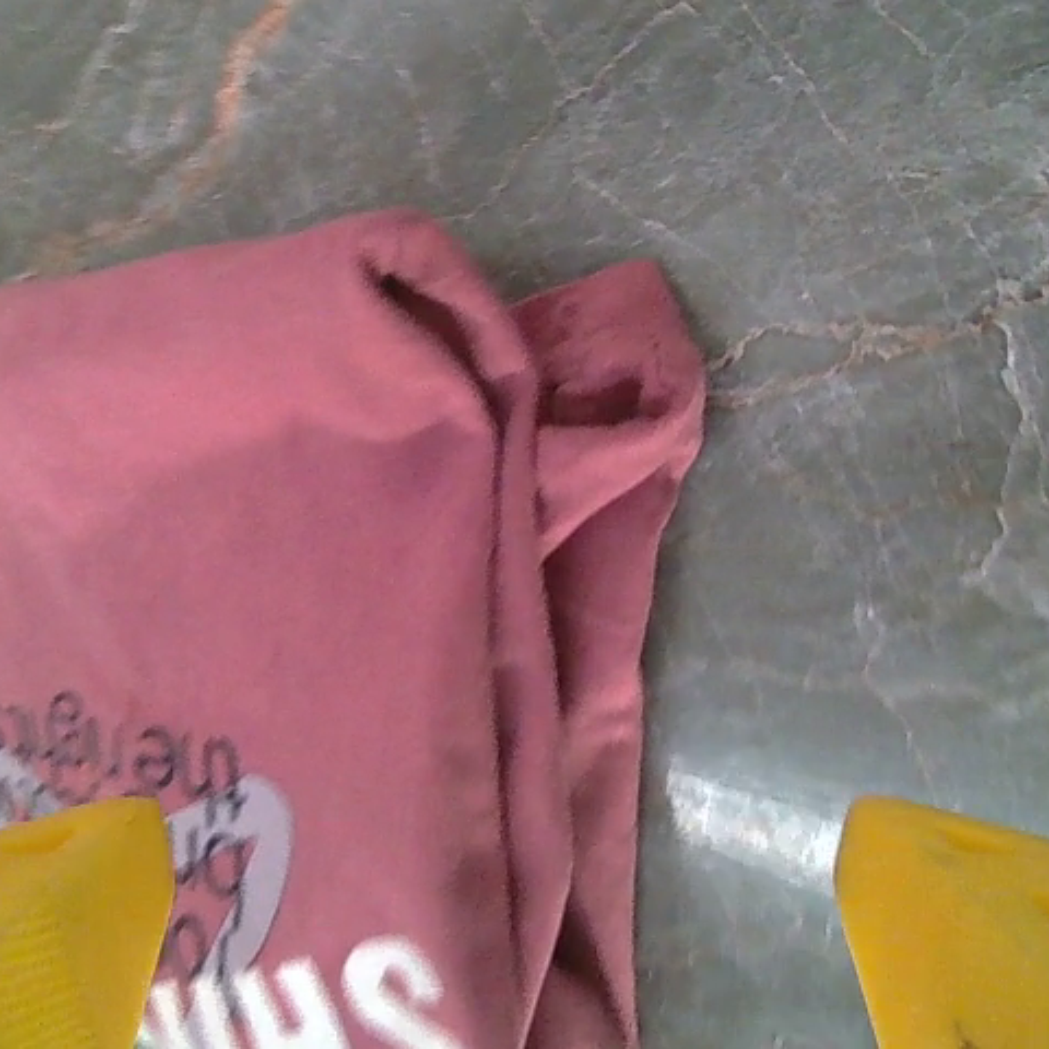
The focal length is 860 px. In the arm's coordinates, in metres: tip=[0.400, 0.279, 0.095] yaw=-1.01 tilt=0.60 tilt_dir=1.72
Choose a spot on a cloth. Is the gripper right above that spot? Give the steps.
Cloth: pixel (265, 536)
Spot straight below the gripper: (719, 636)
Offset right in the picture ≈ -0.079 m
Offset up in the picture ≈ 0.014 m
Picture right, in the arm's axes = (cos(yaw), sin(yaw)) = (cos(-1.01), sin(-1.01)) = (0.532, -0.847)
Picture up, in the arm's axes = (-sin(yaw), cos(yaw)) = (0.847, 0.532)
Move = offset right × picture right + offset up × picture up = -0.079 × (0.532, -0.847) + 0.014 × (0.847, 0.532) = (-0.030, 0.074) m
Target = tip + move = (0.400, 0.279) + (-0.030, 0.074) = (0.370, 0.353) m
Length of the move = √((-0.030)² + 0.074²) = 0.080 m
Lined up (within 0.02 m)? 0.080 ≥ 0.02, so no
